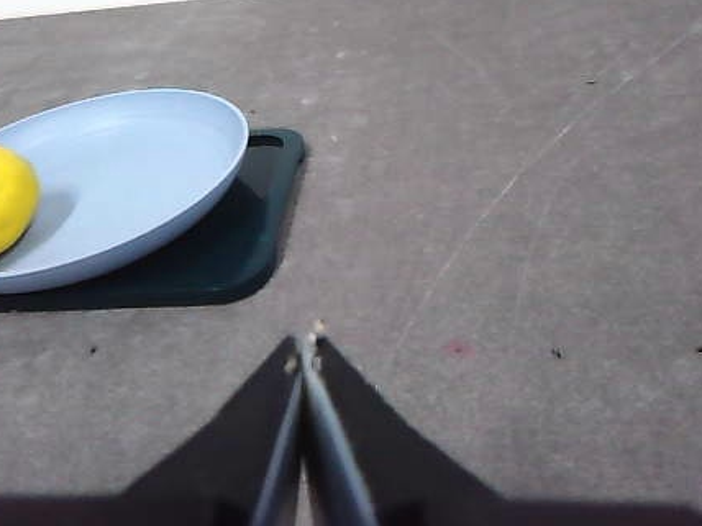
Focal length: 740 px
Q1. If I'm looking through this camera, how far away is the point at 299,448?
A: 4.6 inches
B: 2.7 inches
A1. A

Q2. depth of the point at 284,51
A: 48.2 inches
B: 23.7 inches
C: 68.7 inches
D: 33.8 inches
A2. B

Q3. Which is farther from the spot the photo was taken from, the point at 422,376 or the plate near 146,172?
A: the plate near 146,172
B: the point at 422,376
A3. A

Q4. Please identify which of the point at 297,474 and the point at 341,489 is nearest the camera.
A: the point at 297,474
B: the point at 341,489
A4. B

